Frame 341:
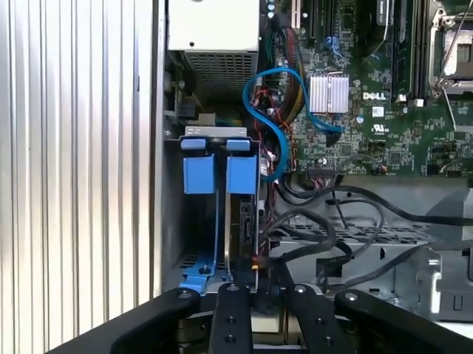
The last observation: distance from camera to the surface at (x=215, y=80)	262 mm
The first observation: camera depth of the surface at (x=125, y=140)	367 mm
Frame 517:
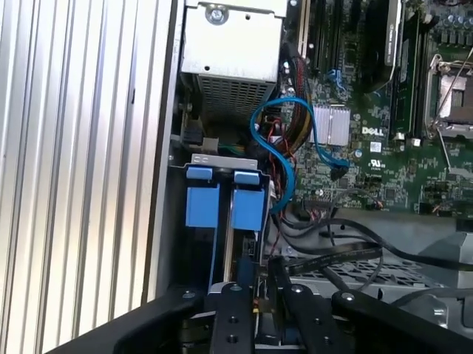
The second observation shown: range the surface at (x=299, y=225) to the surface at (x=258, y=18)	217 mm
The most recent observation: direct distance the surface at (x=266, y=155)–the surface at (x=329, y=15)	206 mm
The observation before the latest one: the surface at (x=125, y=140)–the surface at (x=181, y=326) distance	315 mm
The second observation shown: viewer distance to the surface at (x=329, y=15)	338 mm
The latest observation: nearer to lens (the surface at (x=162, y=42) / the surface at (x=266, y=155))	the surface at (x=266, y=155)
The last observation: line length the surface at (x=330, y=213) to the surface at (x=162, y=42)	284 mm
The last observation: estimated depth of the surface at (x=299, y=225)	329 mm
